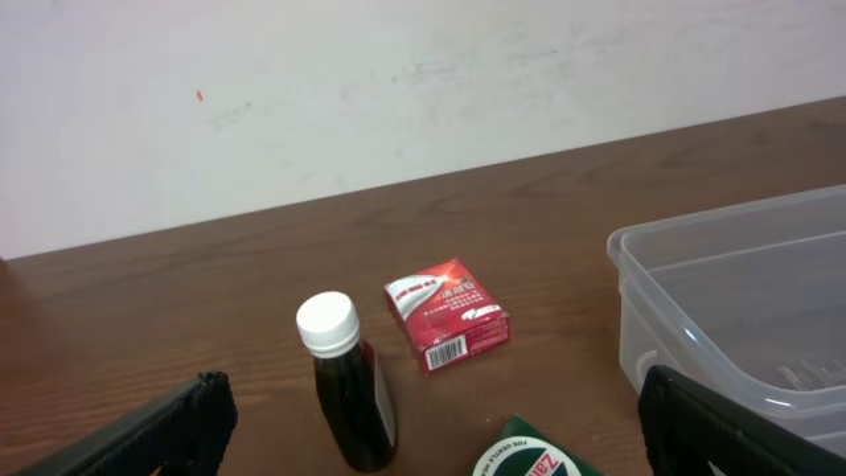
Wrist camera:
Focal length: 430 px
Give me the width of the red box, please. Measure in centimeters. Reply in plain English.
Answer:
Somewhere near 6.7 cm.
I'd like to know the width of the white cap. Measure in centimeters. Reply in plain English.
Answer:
Somewhere near 2.9 cm.
